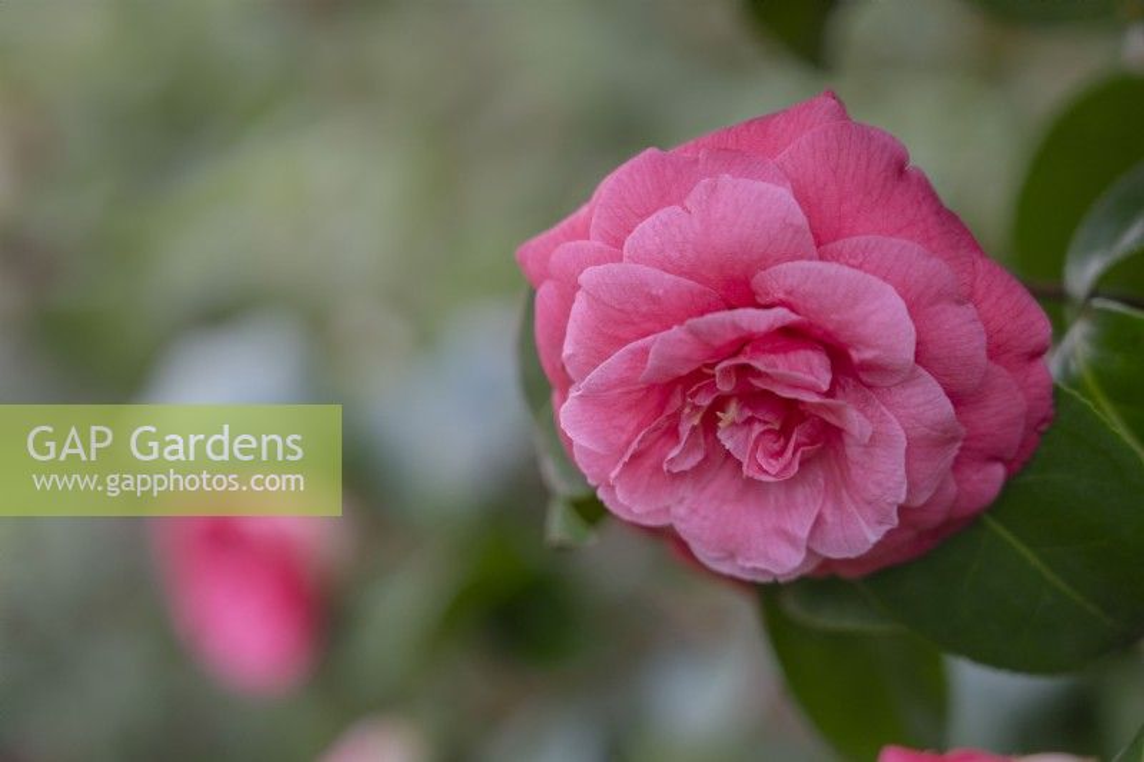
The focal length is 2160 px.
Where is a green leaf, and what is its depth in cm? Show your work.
Location: (860, 684)
Edge pixels: (767, 631), (943, 729)
Size in the image = sqrt((943 - 767)^2 + (729 - 631)^2) = 201 px
Real size ≈ 3.9 cm
Depth = focal length * real size / size in the image = 2160 * 3.9 / 201 = 41.9 cm
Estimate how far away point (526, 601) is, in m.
0.612
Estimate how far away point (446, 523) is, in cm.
60.9
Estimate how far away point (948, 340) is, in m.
0.328
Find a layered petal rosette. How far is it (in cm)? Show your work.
Location: (788, 350)
Edge pixels: (526, 243), (1033, 449)
Size in the image = sqrt((1033 - 526)^2 + (449 - 243)^2) = 547 px
Real size ≈ 8.4 cm
Depth = focal length * real size / size in the image = 2160 * 8.4 / 547 = 33.2 cm
